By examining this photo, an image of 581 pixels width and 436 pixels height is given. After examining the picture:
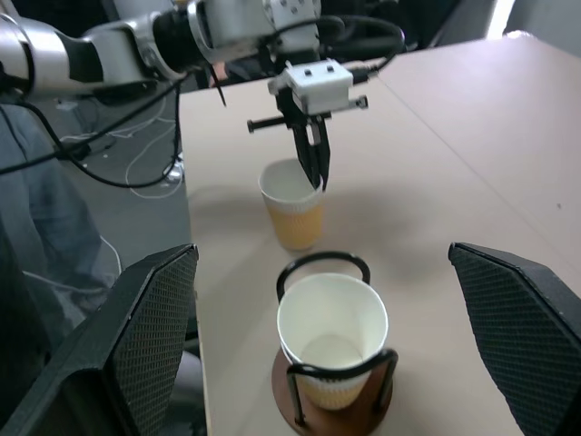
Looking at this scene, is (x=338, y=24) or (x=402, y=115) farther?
(x=402, y=115)

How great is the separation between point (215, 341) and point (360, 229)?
20.9 centimetres

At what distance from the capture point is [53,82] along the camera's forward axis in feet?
1.050

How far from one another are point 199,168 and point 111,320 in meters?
0.502

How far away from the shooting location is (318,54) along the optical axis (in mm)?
336

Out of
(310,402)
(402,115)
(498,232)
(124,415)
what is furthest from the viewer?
(402,115)

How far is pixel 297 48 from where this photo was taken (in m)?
0.328

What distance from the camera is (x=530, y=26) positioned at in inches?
34.13

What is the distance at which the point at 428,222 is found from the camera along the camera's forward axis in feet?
1.427

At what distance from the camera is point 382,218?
443 millimetres

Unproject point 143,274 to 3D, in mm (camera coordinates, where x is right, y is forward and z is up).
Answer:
(-30, 75, -12)

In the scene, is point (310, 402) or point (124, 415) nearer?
point (124, 415)

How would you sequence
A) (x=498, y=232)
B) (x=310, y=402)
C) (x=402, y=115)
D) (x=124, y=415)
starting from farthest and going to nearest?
1. (x=402, y=115)
2. (x=498, y=232)
3. (x=310, y=402)
4. (x=124, y=415)

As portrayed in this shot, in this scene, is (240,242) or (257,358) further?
(240,242)

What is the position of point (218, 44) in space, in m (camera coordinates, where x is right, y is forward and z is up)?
(-0.062, 0.333, 0.163)

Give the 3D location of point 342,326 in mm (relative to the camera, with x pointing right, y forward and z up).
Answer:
(49, 307, -93)

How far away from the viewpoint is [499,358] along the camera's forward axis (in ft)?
0.261

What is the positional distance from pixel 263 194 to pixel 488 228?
272 millimetres

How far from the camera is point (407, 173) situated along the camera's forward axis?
19.93 inches

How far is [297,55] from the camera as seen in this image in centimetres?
33.0

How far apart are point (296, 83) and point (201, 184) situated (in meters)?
0.263

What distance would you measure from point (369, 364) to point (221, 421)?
15.0 centimetres

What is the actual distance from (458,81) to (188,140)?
1.752 feet
